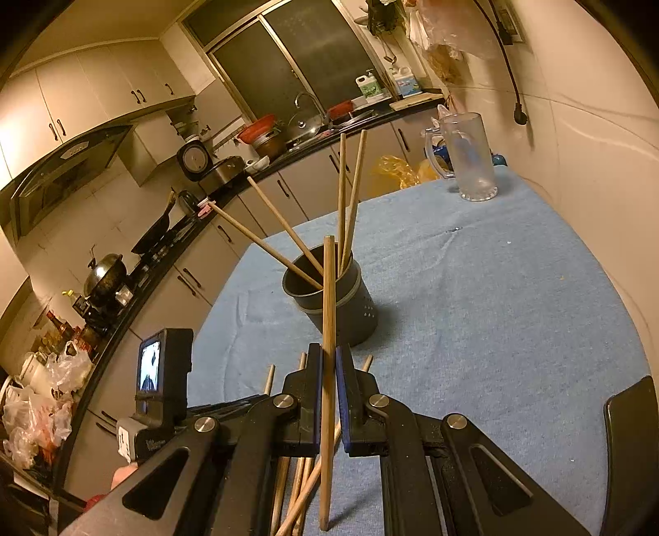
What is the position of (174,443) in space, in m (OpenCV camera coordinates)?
(-0.045, 0.047, 0.054)

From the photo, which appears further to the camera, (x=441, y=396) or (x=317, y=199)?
(x=317, y=199)

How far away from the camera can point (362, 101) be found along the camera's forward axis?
151.0cm

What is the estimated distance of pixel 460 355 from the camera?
220 mm

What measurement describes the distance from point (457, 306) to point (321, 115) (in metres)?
1.889

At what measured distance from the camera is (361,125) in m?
1.164

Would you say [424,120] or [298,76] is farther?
[298,76]

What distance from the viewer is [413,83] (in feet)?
3.863

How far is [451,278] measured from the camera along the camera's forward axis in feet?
0.962

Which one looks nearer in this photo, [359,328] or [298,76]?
[359,328]

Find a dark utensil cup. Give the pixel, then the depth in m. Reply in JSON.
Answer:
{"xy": [356, 313], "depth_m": 0.268}

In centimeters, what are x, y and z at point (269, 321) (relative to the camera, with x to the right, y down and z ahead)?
(-9.1, 6.0, 40.7)

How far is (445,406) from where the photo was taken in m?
0.192

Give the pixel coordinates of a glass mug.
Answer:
(465, 157)

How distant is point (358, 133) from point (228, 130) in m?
1.201

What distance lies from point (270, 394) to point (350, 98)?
1997mm

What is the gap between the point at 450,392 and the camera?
19.9 cm

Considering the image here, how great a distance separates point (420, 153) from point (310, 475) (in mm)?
1464

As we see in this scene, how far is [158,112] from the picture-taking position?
1218 mm
